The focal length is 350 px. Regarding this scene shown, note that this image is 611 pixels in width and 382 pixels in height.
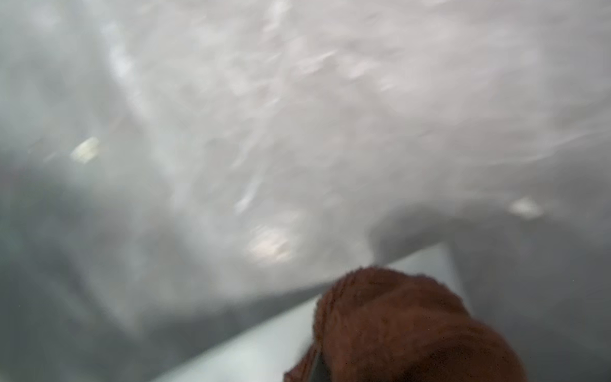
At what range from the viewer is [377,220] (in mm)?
109

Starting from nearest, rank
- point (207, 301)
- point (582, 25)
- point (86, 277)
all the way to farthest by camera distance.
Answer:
1. point (582, 25)
2. point (207, 301)
3. point (86, 277)

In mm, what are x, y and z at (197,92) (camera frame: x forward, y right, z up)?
(135, -41, 36)

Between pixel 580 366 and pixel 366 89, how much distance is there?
0.299ft

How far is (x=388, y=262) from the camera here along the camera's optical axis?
10.8 centimetres

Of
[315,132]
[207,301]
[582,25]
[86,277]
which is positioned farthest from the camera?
[86,277]

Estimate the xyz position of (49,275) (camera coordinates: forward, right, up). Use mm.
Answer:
(185, -124, -38)

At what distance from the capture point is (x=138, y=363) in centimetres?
16.1

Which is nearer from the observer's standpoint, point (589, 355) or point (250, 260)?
point (589, 355)

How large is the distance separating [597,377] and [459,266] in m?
0.041

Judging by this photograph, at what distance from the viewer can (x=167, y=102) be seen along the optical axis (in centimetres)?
14.2

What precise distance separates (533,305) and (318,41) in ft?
0.316

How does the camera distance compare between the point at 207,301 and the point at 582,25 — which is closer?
the point at 582,25

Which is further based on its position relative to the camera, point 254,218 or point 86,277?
point 86,277

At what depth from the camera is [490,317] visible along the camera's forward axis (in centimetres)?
9.7

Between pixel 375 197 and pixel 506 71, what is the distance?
0.050 metres

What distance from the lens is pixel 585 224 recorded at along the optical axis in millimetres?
84

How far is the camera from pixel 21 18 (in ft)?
0.591

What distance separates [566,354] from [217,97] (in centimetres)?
13.2

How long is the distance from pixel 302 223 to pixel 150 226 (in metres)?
0.071

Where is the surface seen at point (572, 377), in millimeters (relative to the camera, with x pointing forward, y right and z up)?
(90, 70, -45)

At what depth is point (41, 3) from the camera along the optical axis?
17.2 centimetres

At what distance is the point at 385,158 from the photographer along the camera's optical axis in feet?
0.345
